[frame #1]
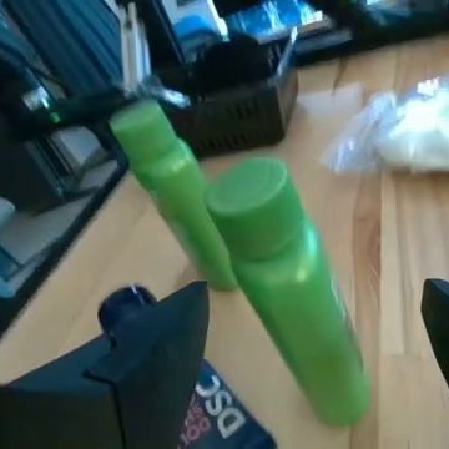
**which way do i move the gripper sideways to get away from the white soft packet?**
left

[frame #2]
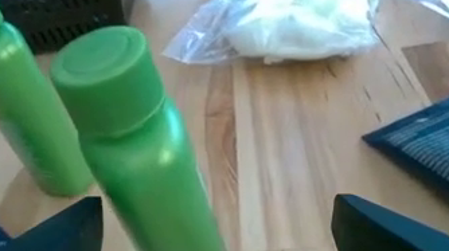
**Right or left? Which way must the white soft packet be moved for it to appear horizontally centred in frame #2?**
left

